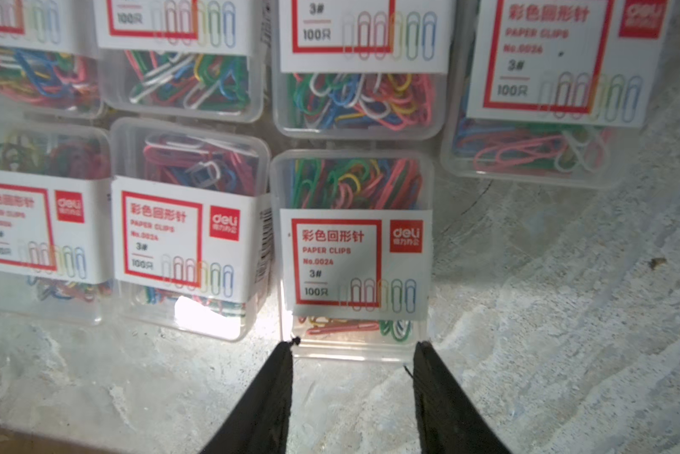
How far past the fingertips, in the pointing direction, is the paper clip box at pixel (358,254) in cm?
1.1 centimeters
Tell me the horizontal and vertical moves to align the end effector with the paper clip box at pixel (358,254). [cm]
Right: 0.3 centimeters, up: 3.3 centimeters
